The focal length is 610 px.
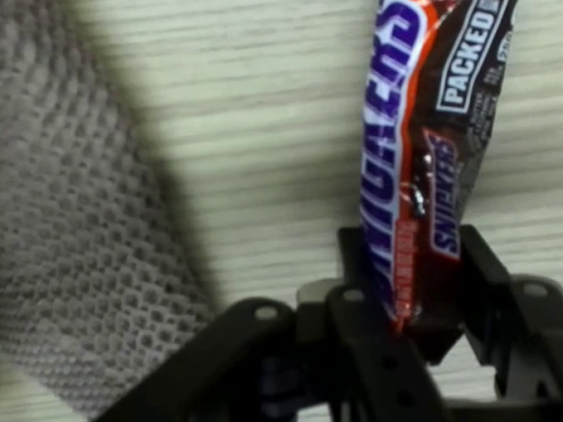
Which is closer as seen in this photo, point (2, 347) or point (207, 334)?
point (207, 334)

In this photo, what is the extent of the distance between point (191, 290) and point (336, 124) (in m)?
0.064

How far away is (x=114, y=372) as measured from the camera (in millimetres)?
184

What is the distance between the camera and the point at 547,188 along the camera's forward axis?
17.6 centimetres

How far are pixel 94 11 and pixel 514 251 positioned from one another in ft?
0.465

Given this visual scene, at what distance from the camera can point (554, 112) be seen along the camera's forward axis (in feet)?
0.560

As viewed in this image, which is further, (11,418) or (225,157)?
(11,418)

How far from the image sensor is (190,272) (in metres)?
0.187

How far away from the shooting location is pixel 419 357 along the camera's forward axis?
9.7cm

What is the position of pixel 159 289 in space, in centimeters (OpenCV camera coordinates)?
(-3.4, 2.2, 16.9)

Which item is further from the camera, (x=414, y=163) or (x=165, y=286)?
(x=165, y=286)

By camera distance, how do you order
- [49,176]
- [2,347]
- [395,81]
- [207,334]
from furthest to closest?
[2,347] > [49,176] > [395,81] > [207,334]

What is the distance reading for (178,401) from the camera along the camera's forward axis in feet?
0.314

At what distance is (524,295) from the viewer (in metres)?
0.120

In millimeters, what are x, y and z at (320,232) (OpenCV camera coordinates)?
(12, 7, 184)

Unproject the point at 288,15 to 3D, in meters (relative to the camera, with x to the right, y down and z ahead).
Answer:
(0.002, -0.055, 0.168)

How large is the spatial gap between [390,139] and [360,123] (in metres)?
0.036

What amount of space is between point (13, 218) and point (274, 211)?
0.239 feet

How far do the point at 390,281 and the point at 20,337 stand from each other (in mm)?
116

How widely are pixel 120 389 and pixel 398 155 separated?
11.0 cm

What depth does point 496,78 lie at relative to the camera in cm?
13.8

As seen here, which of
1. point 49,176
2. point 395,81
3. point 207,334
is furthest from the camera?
point 49,176

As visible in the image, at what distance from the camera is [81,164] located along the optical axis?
0.159 metres
